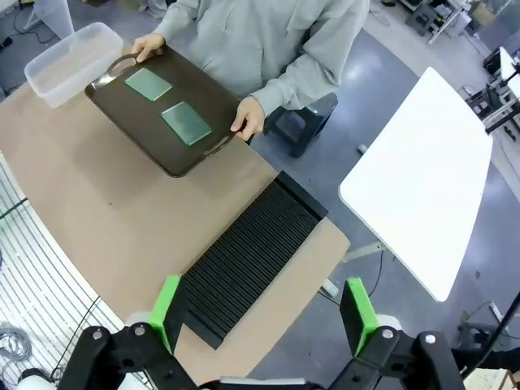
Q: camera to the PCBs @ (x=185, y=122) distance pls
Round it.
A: It's about 68cm away.
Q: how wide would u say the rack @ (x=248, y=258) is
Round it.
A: Somewhere near 18cm.
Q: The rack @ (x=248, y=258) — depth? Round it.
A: About 74cm from the camera.
